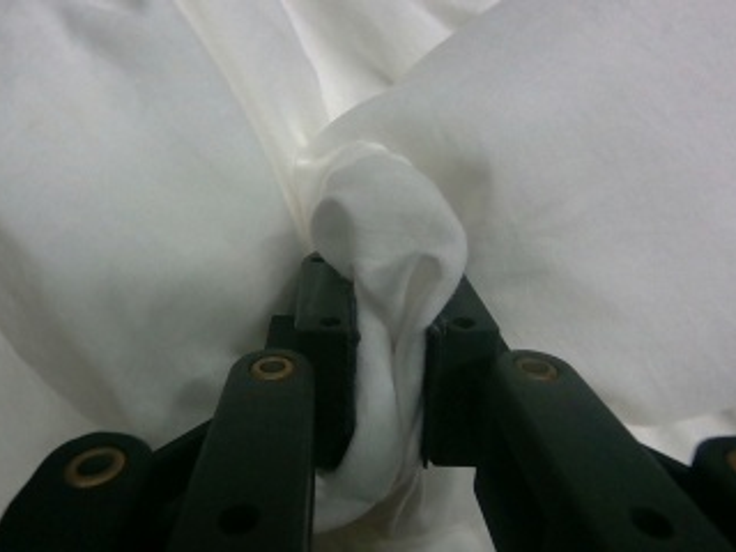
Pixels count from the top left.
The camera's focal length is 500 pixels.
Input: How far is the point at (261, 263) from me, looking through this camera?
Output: ~10.1 cm
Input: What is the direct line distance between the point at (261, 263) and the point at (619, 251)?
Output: ~8.3 cm
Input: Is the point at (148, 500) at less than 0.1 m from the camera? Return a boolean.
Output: true
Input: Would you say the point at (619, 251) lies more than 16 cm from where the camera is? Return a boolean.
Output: false
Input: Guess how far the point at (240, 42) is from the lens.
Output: ~12.8 cm
